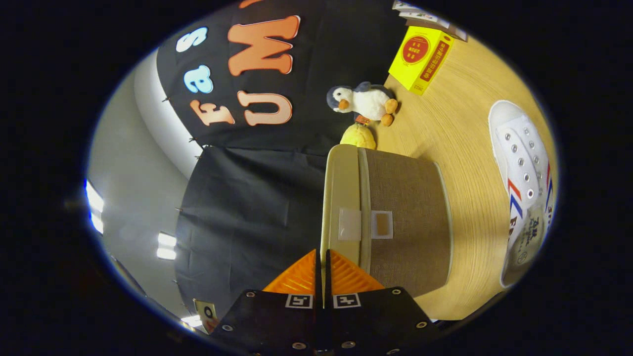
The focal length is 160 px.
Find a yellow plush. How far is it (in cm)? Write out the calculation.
Location: (358, 136)
Endpoints: (344, 132), (374, 137)
Apparent span = sqrt((374 - 344)**2 + (137 - 132)**2) = 30 px
Physical span ~ 10.7 cm
Distance from the camera = focal length * physical span / apparent span = 160 * 10.7 / 30 = 57.1 cm
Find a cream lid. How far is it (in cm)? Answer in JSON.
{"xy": [341, 198], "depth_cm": 17.5}
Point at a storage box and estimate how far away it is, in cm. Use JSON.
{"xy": [405, 217], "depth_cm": 18.3}
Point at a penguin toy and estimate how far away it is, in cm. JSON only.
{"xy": [365, 103], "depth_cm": 41.4}
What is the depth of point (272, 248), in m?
0.89
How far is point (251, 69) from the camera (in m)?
0.50
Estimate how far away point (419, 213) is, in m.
0.19
